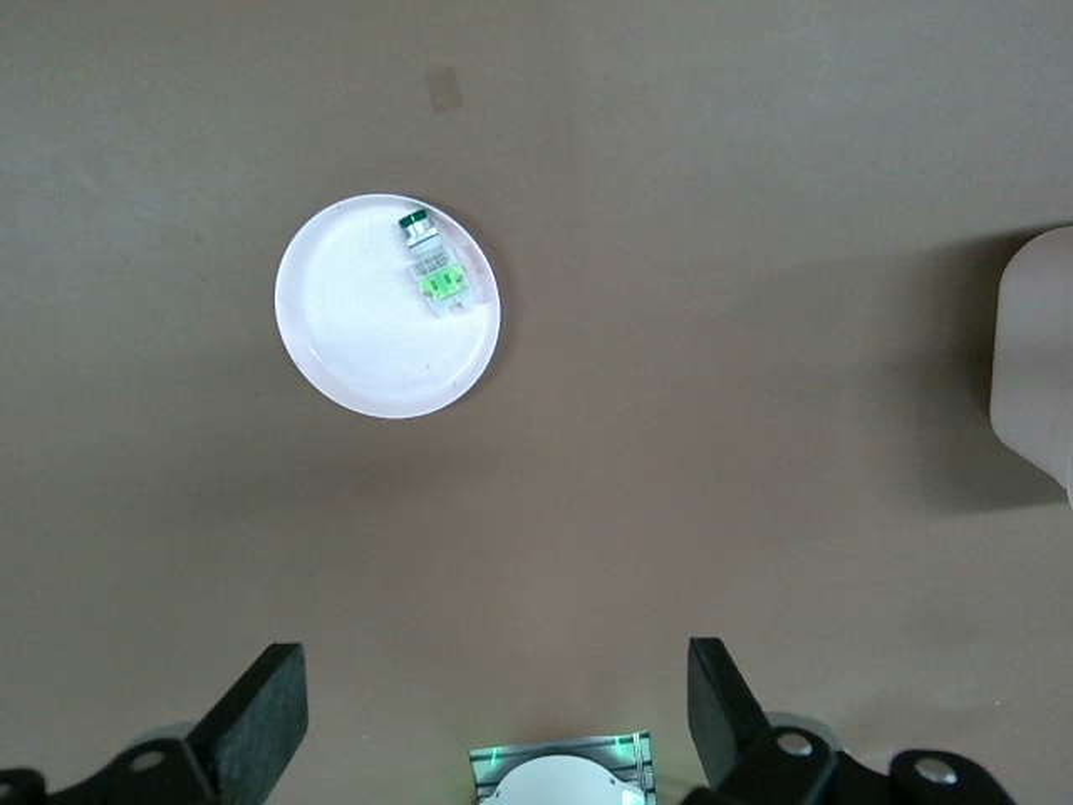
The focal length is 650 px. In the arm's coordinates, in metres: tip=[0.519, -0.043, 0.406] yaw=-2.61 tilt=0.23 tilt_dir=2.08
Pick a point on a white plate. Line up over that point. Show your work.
White plate: pixel (362, 336)
Going straight down, the gripper lands at: (531, 330)
Offset right in the picture: about -0.144 m
Offset up in the picture: about -0.002 m
Picture right, in the arm's axes = (cos(yaw), sin(yaw)) = (cos(-2.61), sin(-2.61)) = (-0.862, -0.507)
Picture up, in the arm's axes = (-sin(yaw), cos(yaw)) = (0.507, -0.862)
Move = offset right * picture right + offset up * picture up = -0.144 * (-0.862, -0.507) + (-0.002) * (0.507, -0.862) = (0.123, 0.075) m
Target = tip + move = (0.519, -0.043) + (0.123, 0.075) = (0.642, 0.032) m
Length of the move = sqrt(0.123^2 + 0.075^2) = 0.144 m
Lined up already (within 0.02 m)? 0.144 >= 0.02, so no
